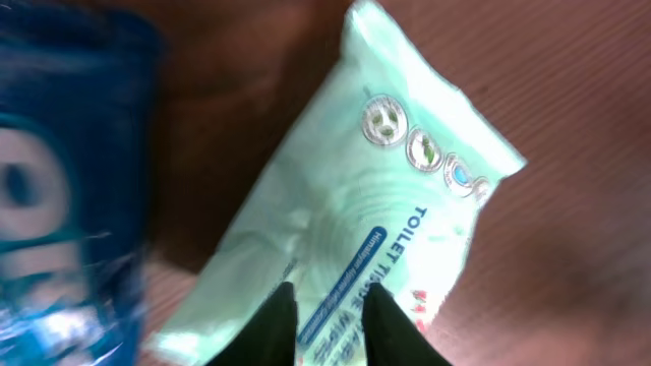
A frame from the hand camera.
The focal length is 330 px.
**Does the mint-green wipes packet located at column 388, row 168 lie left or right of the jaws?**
Right.

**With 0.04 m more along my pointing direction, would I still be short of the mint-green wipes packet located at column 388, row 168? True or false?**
False.

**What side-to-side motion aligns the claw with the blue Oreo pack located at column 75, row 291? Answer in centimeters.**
Left by 7.4 cm.

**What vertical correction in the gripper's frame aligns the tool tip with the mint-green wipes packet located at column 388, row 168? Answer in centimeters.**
Up by 3.2 cm.

